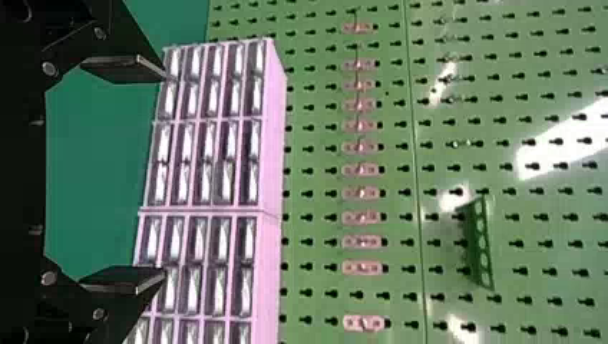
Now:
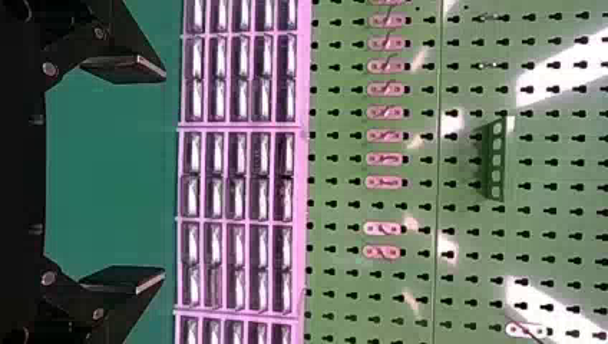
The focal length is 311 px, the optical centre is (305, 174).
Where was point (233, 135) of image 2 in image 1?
[193, 219]
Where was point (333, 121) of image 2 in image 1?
[307, 202]
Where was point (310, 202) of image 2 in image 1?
[283, 291]
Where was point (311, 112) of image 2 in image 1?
[285, 194]
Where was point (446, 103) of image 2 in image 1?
[423, 182]
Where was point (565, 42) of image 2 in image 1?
[537, 120]
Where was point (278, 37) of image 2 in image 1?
[243, 122]
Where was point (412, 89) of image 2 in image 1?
[387, 169]
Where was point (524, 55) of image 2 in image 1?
[498, 133]
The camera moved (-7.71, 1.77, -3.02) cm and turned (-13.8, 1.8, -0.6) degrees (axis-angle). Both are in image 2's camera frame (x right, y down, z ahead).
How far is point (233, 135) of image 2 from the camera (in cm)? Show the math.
In image 1: (193, 219)
Lens distortion: small
Corrected for the turn = (193, 219) rotated by (13.8, -1.8, 0.6) degrees = (182, 143)
Parallax in x = 182 - 233 = -51 px
Pixels from centre = 182 - 305 = -123 px
Depth = (focal length × move right - pixels from centre × move ahead) / parallax = (311 × (-7.71) - (-123) × (-3.02)) / (-51) = (-2397.81 - 371.46) / (-51) = -2769.27 / (-51) = 54.3 cm
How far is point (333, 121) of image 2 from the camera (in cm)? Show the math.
In image 1: (307, 202)
Lens distortion: small
Corrected for the turn = (307, 202) rotated by (13.8, -1.8, 0.6) degrees = (297, 127)
Parallax in x = 297 - 333 = -36 px
Pixels from centre = 297 - 305 = -8 px
Depth = (focal length × move right - pixels from centre × move ahead) / parallax = (311 × (-7.71) - (-8) × (-3.02)) / (-36) = (-2397.81 - 24.16) / (-36) = -2421.97 / (-36) = 67.3 cm
